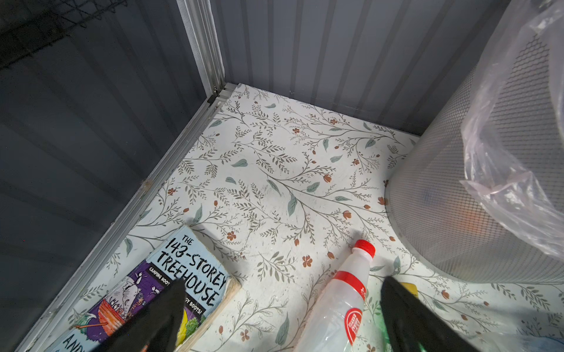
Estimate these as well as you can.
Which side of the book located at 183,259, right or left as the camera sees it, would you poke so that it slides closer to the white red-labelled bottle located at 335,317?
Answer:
left
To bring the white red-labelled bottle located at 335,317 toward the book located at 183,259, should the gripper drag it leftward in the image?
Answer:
yes
